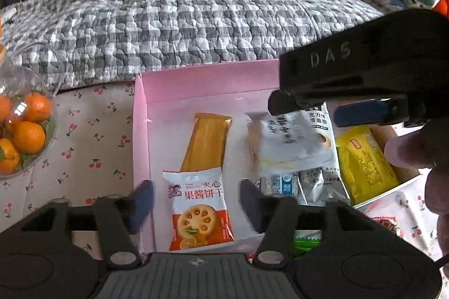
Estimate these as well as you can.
Left or right: which way does the gold bar travel to reach the yellow pack at (366, 163) in this shot? Right.
Left or right: which way does the orange biscuit pack at (198, 214) travel to reach the yellow pack at (366, 163) in this shot? Right.
The orange biscuit pack at (198, 214) won't move. To reach it, does the gold bar go up or down in the image? Down.
Given a 7 cm finger opening, is the gold bar too wide? Yes or no? No.
With the yellow pack at (366, 163) as the fixed target, is the orange biscuit pack at (198, 214) moved down or up in the image? Up.
